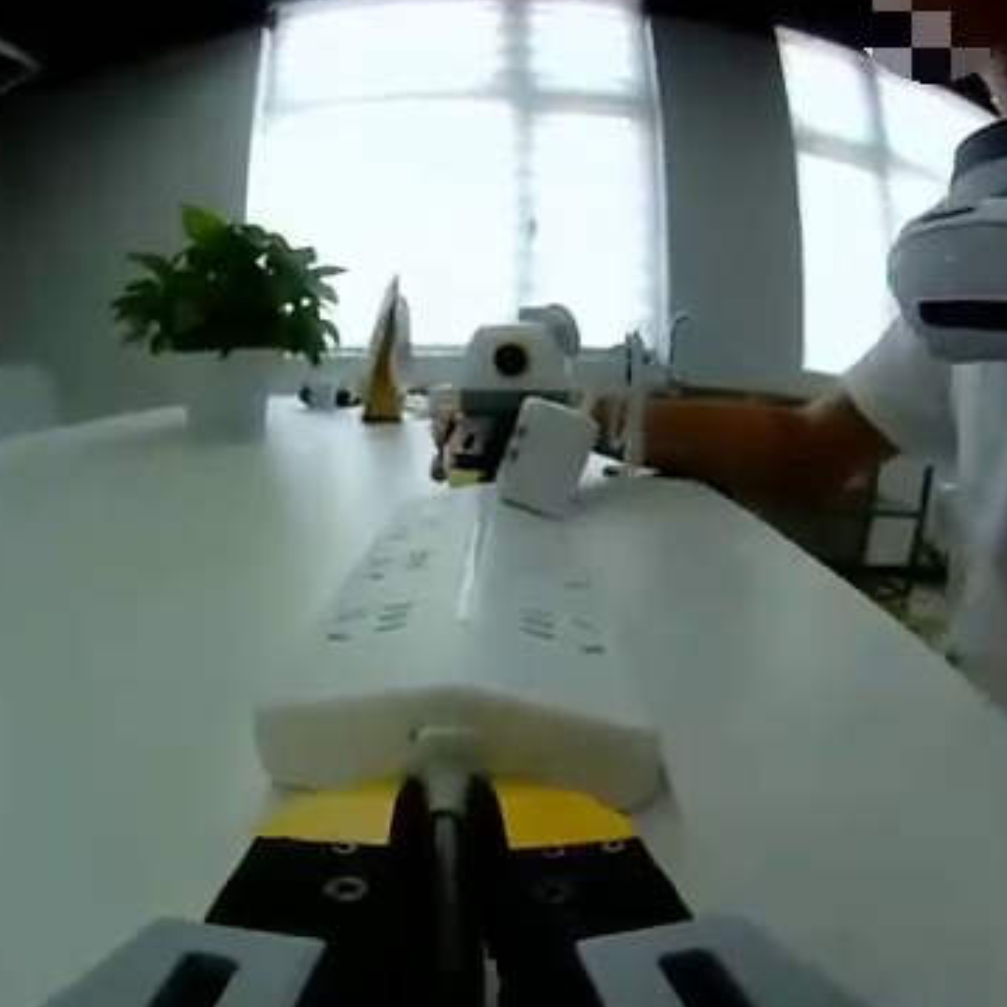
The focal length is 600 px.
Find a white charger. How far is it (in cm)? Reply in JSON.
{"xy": [542, 455], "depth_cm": 34.6}
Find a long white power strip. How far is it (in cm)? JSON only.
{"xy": [464, 590], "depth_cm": 15.8}
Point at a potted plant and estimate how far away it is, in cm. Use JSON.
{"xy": [228, 295], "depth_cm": 81.7}
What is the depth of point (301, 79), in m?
2.166
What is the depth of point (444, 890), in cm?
8.7
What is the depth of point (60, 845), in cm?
10.0
